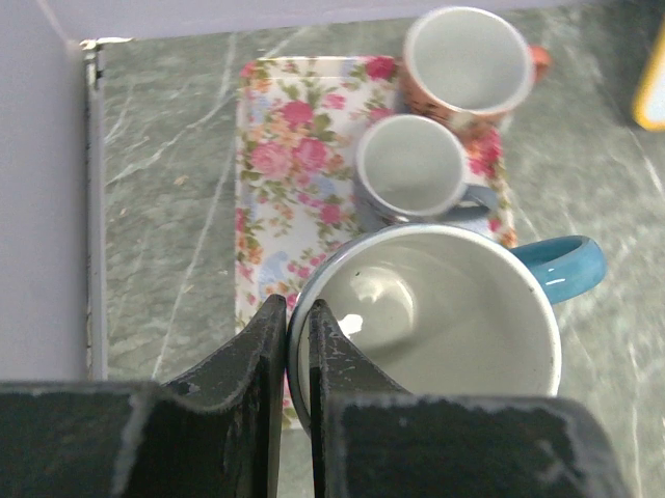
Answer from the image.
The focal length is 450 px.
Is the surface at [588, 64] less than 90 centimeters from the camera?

Yes.

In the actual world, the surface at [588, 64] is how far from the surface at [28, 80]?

47.4 centimeters.

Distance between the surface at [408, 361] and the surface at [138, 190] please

27.2 centimeters.

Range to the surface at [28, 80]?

31.8 centimeters.

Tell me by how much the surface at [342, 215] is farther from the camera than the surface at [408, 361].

17.7 centimeters.

